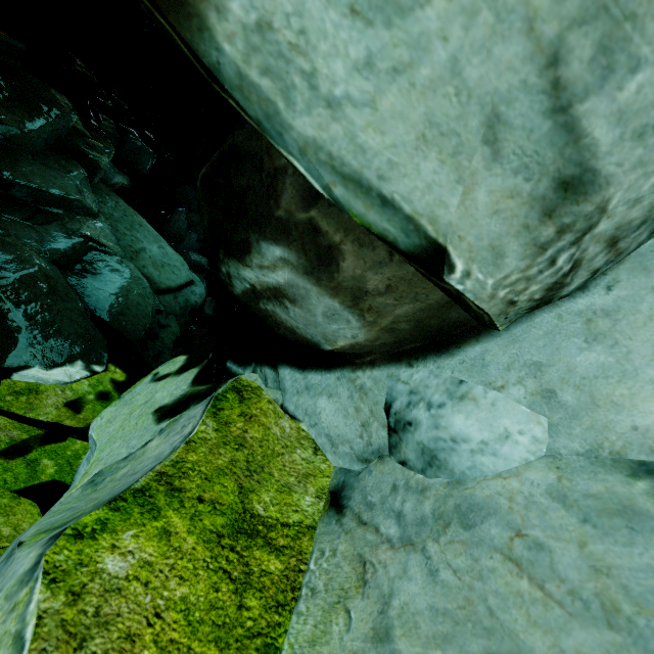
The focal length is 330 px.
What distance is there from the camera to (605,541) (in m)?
0.71

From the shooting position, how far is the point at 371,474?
1.27 m

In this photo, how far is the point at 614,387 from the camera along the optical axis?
0.83 m

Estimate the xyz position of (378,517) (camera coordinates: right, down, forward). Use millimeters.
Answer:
(175, 648, 1111)

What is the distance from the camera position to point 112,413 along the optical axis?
10.5ft

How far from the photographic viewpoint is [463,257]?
2.18 ft

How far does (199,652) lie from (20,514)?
485 centimetres

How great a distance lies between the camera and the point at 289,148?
23.9 inches

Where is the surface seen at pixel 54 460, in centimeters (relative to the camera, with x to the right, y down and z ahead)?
(-440, 215, 528)

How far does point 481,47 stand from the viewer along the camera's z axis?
1.54 feet

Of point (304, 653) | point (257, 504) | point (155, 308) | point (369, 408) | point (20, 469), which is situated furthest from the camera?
point (155, 308)

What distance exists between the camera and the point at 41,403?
6035 mm

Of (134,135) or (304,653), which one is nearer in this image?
(304,653)

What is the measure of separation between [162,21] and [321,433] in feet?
4.85

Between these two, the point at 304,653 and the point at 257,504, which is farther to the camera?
the point at 257,504

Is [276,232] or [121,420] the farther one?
[121,420]

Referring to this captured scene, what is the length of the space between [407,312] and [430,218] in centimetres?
43

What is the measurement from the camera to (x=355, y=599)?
93 centimetres

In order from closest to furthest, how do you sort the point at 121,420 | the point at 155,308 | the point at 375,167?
the point at 375,167, the point at 121,420, the point at 155,308

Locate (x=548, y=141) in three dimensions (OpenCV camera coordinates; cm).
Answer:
(36, -30, 53)

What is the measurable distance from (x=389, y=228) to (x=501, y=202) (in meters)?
0.20

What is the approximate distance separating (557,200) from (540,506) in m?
0.73

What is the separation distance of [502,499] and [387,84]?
101 cm
